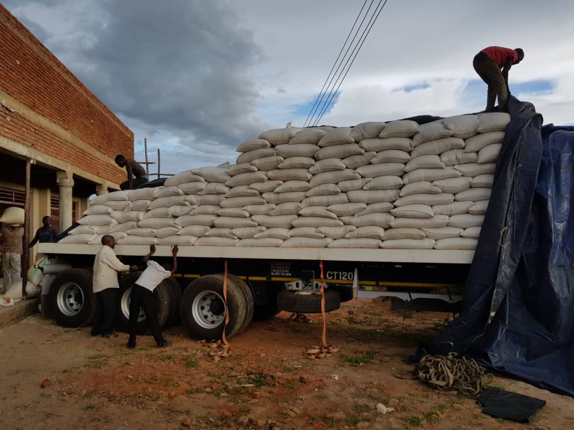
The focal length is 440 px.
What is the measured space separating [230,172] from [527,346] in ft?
13.9

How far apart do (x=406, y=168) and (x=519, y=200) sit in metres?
1.31

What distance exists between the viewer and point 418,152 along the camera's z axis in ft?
17.7

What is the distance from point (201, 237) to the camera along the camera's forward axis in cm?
631

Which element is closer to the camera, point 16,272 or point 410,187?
point 410,187

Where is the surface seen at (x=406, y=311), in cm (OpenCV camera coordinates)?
(229, 186, 838)

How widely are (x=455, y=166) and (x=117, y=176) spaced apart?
1361 centimetres

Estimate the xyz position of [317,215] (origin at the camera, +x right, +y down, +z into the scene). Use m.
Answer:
(0.40, 0.01, 5.70)

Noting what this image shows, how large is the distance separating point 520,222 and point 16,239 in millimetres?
9228

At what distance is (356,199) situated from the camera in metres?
5.54

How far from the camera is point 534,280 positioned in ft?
15.1

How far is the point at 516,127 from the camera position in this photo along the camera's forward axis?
489cm

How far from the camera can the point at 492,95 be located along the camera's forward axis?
5953 mm

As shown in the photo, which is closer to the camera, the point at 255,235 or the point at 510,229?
the point at 510,229

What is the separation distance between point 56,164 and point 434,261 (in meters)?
9.86

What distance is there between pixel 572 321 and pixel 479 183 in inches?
67.4

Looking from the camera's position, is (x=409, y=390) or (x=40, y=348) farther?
(x=40, y=348)

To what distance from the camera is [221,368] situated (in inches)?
199

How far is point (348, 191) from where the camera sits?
18.5 ft

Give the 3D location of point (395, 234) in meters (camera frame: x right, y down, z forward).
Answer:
(1.30, 0.23, 5.26)

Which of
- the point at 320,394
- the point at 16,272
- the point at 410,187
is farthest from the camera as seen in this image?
the point at 16,272

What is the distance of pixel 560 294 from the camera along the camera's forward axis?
446 cm

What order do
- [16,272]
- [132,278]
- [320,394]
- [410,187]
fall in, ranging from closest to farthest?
[320,394], [410,187], [132,278], [16,272]
